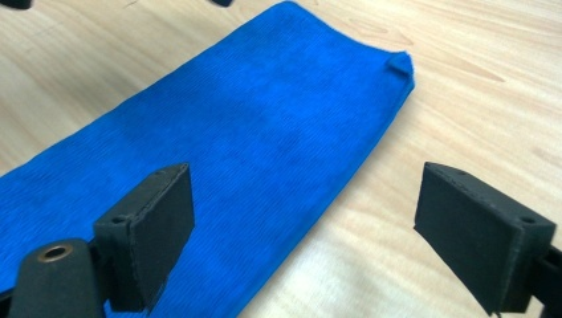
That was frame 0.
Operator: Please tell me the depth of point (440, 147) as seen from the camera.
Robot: 7.1 inches.
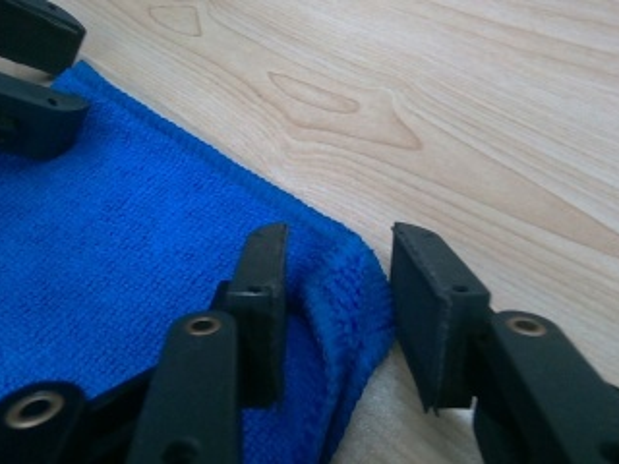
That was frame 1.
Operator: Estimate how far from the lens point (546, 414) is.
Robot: 1.9 inches.
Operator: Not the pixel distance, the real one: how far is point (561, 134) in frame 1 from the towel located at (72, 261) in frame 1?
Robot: 5.7 inches.
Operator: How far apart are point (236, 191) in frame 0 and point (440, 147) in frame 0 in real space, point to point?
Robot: 5.1 inches.
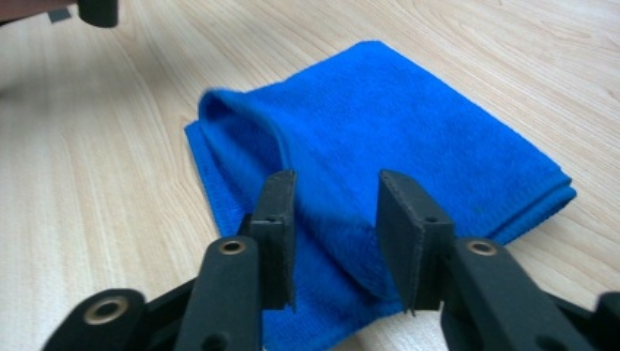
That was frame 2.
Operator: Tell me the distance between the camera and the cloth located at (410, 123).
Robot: 6.8 inches.
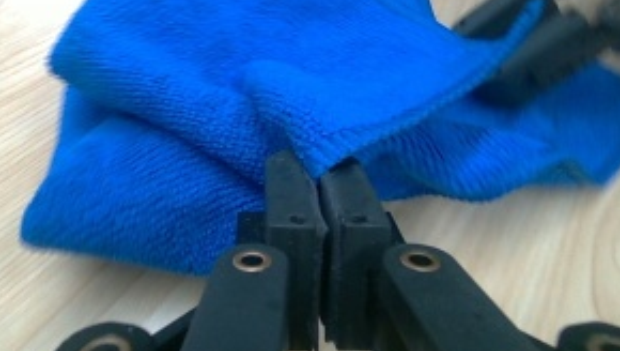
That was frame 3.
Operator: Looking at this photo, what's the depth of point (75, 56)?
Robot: 4.6 inches.
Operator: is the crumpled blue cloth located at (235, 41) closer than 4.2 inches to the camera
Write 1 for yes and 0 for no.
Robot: 0
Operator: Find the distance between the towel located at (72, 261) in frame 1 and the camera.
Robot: 4.0 inches.
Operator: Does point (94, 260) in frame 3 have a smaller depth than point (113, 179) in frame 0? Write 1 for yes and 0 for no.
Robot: 1
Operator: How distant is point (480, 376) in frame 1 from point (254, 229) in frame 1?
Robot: 2.3 inches.
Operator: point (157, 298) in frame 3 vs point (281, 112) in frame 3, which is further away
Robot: Point (157, 298) in frame 3.
